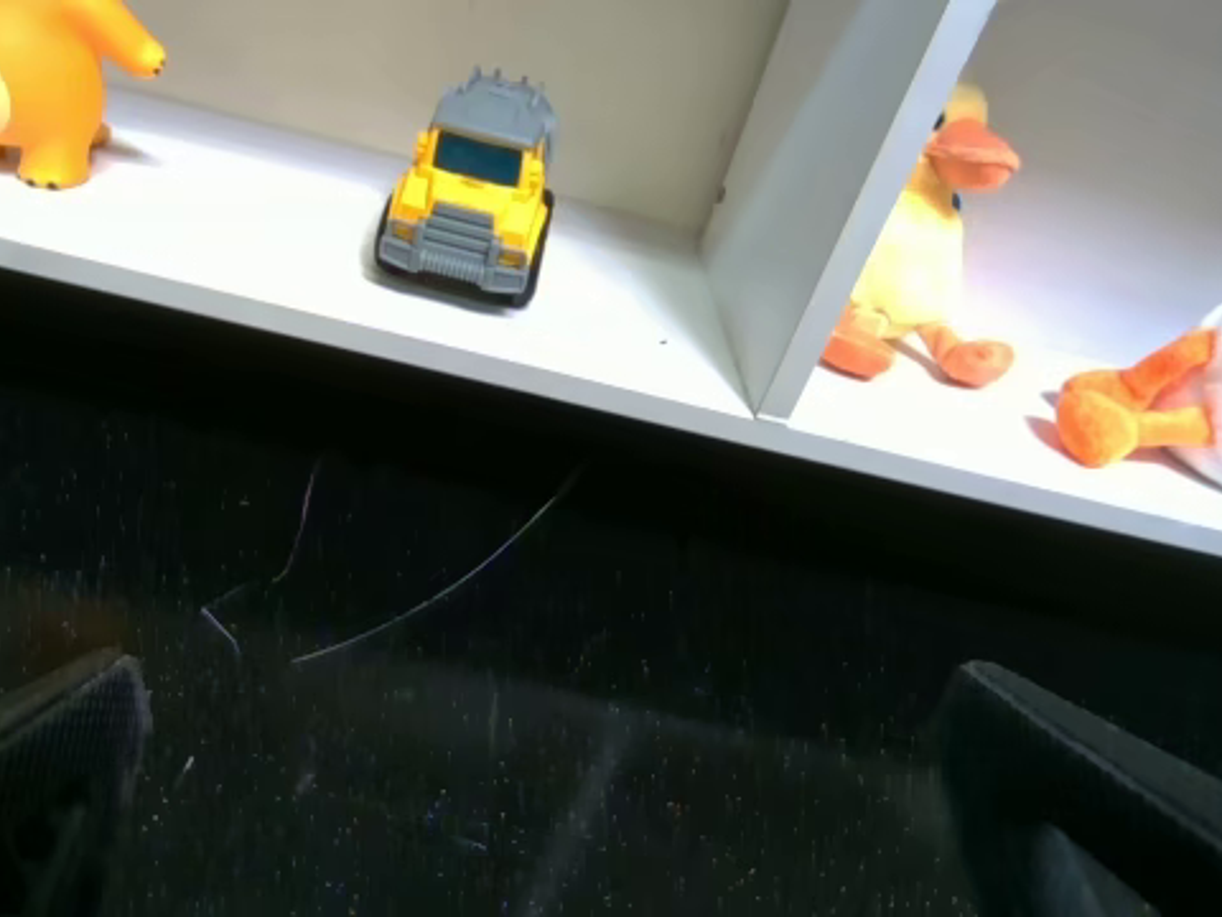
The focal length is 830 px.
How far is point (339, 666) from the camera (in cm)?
28.6
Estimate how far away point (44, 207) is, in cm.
30.9
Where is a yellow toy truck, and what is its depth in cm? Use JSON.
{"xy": [472, 202], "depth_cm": 29.4}
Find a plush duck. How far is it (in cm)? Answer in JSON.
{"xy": [907, 291], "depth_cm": 34.2}
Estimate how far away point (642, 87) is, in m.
0.428
